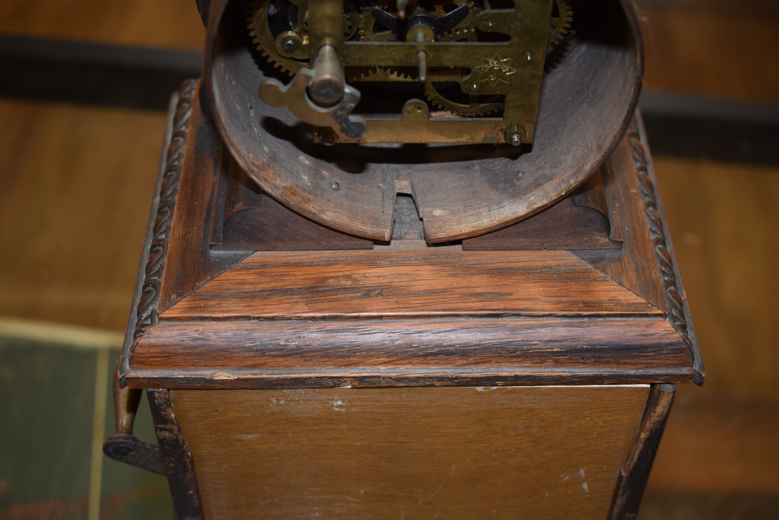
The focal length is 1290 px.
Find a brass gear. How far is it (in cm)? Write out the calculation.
Location: (459, 107)
Edge pixels: (424, 91), (502, 109)
Apparent span = √((502 − 424)² + (109 − 91)²) = 80 px
Physical span ≈ 3.0 cm
Depth = focal length × physical span ÷ apparent span = 1290 × 3.0 ÷ 80 = 48.4 cm
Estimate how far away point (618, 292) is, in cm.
48.8
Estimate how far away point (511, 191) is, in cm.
49.4
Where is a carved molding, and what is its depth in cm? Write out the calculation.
Location: (163, 213)
Edge pixels: (131, 351), (189, 79)
Apparent span = √((189 − 131)² + (351 − 79)²) = 278 px
Physical span ≈ 11.2 cm
Depth = focal length × physical span ÷ apparent span = 1290 × 11.2 ÷ 278 = 52.0 cm
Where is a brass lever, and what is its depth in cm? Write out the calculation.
Location: (125, 434)
Edge pixels: (117, 362), (142, 468)
Apparent span = √((142 − 117)² + (468 − 362)²) = 109 px
Physical span ≈ 4.4 cm
Depth = focal length × physical span ÷ apparent span = 1290 × 4.4 ÷ 109 = 52.1 cm
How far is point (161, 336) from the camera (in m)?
0.47
